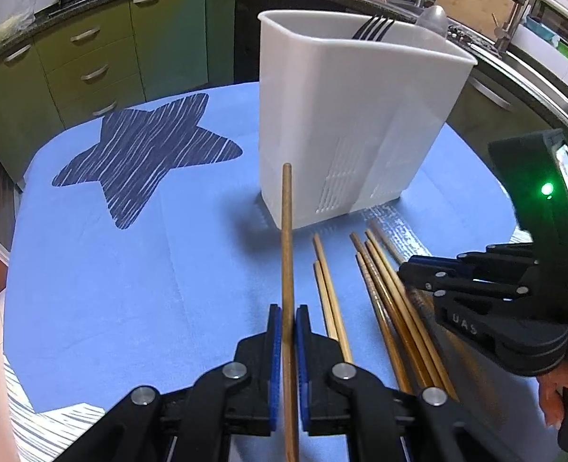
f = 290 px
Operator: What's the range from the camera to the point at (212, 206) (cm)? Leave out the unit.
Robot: 24.9
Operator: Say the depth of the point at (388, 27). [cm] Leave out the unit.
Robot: 15.1
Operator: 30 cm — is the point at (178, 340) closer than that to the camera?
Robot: yes
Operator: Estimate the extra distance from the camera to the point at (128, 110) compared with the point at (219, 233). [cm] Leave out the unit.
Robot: 9.5
